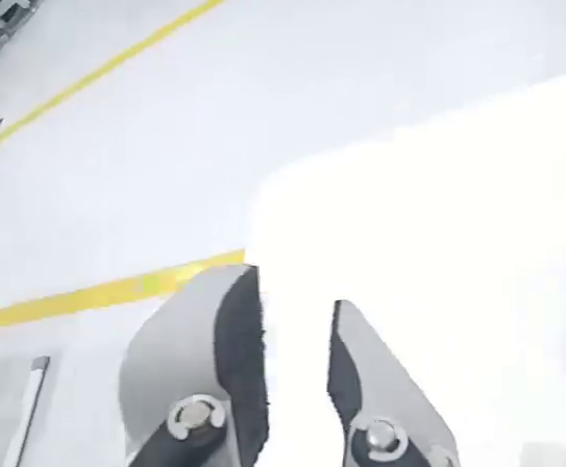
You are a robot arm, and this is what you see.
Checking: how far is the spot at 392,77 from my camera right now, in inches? 59
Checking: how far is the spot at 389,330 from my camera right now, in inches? 17
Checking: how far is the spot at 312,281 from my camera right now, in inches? 20
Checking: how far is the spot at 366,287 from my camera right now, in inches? 18
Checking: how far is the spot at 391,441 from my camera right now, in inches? 3
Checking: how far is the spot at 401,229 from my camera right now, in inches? 19
